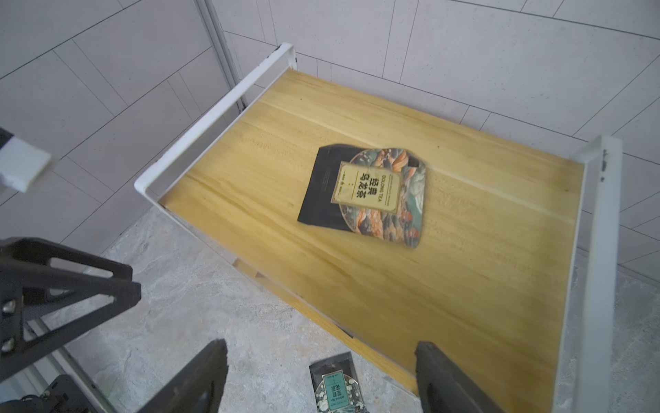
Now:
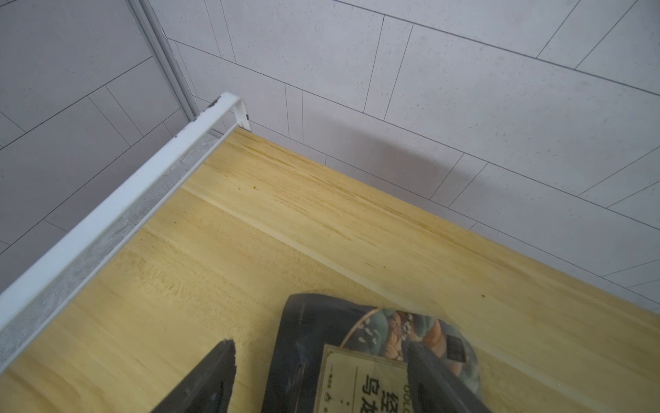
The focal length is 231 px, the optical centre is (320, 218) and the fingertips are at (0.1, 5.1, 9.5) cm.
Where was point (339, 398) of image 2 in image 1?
[348, 183]
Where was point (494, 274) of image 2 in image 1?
[448, 136]
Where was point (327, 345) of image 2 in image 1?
[342, 162]
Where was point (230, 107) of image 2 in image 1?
[287, 50]
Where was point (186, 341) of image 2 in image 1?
[268, 164]
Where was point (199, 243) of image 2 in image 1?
[271, 126]
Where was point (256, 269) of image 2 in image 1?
[303, 136]
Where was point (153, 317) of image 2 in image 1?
[250, 156]
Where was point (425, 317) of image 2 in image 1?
[398, 149]
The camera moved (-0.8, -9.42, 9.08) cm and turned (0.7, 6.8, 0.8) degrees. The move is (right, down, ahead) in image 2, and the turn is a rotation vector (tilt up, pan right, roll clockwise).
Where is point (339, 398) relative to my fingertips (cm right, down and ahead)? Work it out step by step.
In image 1: (348, 183)
Lens distortion: small, but non-square pixels can throw off triangulation
Estimated depth: about 9.4 cm
Right of the camera: about 0.8 cm
Down from the camera: about 6.8 cm
Offset = (right, down, depth) - fingertips = (0.8, 6.8, 9.4) - (0.1, 5.1, 9.5) = (0.7, 1.7, -0.1) cm
If I closed now, would that point be between the fingertips? maybe
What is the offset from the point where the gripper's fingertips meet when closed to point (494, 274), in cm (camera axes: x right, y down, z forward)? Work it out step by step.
In image 1: (448, 136)
Lens distortion: small, but non-square pixels can throw off triangulation
Estimated depth: about 12.6 cm
Right of the camera: about 9.5 cm
Down from the camera: about 2.8 cm
Offset = (right, down, depth) - fingertips = (9.5, 2.8, 12.6) - (0.1, 5.1, 9.5) = (9.4, -2.3, 3.1) cm
If I closed now, would that point be between the fingertips? no
